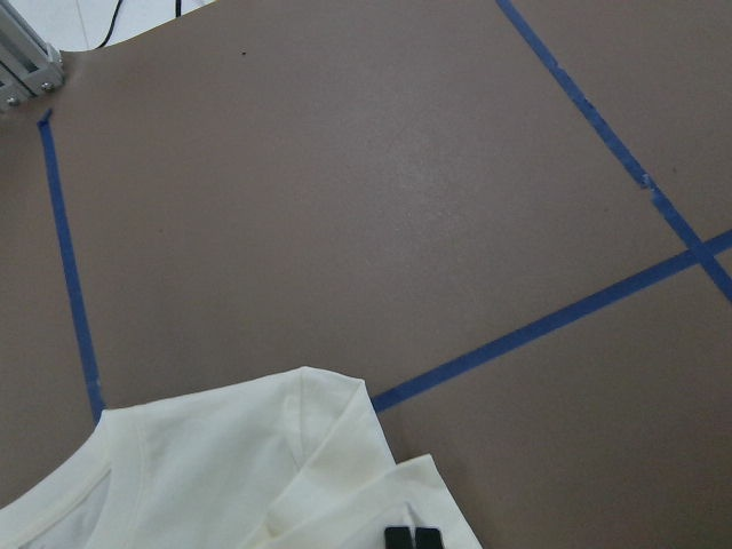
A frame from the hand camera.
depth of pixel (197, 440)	33 cm.
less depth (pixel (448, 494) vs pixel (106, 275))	Pixel (448, 494).
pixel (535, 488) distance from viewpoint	29 cm.
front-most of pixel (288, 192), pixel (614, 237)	Pixel (614, 237).
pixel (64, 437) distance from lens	35 cm.
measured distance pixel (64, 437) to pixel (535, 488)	30 cm.
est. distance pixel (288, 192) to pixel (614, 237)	23 cm.
